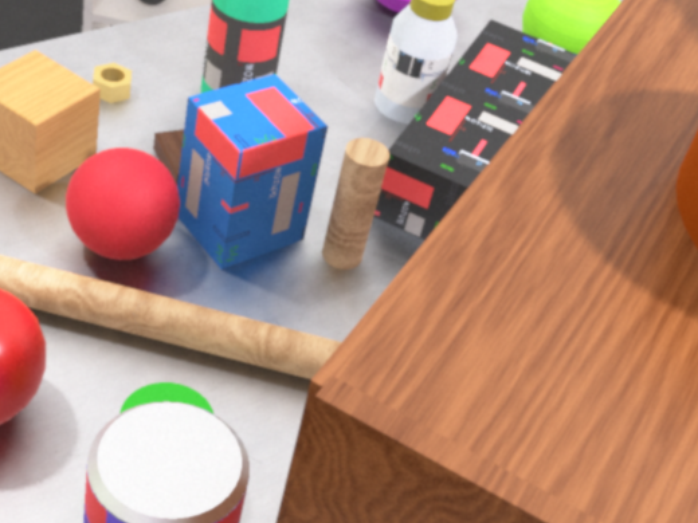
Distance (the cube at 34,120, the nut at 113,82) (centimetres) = 12
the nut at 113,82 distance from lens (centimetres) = 86
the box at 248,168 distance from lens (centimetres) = 72
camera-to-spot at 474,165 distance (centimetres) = 80
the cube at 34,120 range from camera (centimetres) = 75
